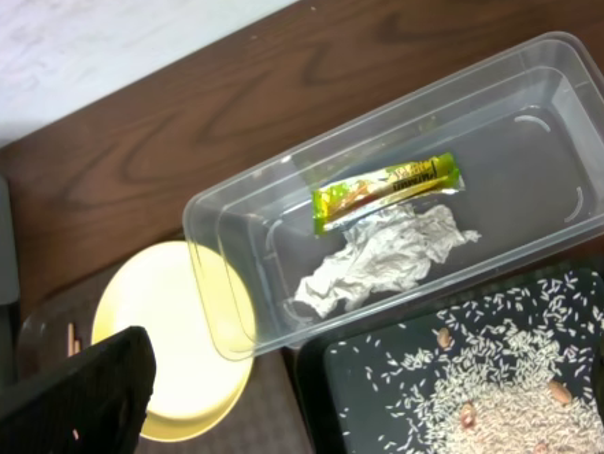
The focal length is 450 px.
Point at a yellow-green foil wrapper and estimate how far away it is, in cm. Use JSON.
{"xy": [348, 199], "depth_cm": 39.9}
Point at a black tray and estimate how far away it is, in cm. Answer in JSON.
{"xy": [323, 355], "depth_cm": 40.3}
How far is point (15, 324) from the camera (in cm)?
50.5
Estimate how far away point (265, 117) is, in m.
0.469
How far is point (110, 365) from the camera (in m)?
0.080
